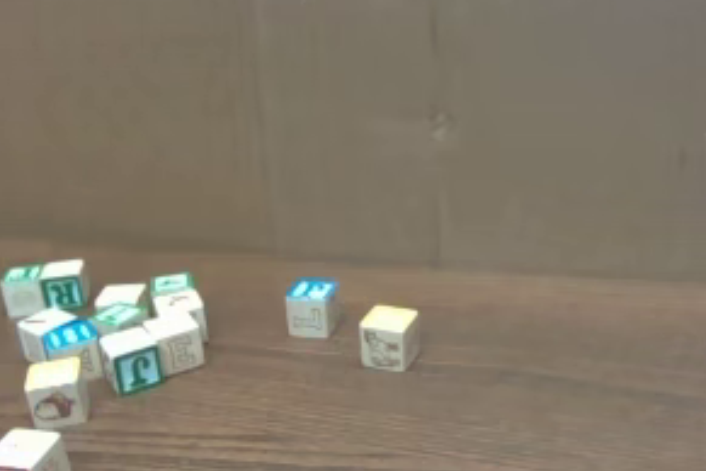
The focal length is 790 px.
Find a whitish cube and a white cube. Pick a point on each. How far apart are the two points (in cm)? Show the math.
Whitish cube: at (57, 387), depth ~ 46.0 cm
White cube: at (389, 326), depth ~ 49.2 cm
Offset in the image plane ~ 19.9 cm
Depth offset = 49.2 - 46.0 = 3.2 cm
Total distance = sqrt(offset in the image plane**2 + depth offset**2) = sqrt(19.9**2 + 3.2**2) = 20.2 cm
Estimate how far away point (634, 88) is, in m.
0.544
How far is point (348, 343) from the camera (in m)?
0.541
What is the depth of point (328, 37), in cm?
60.5
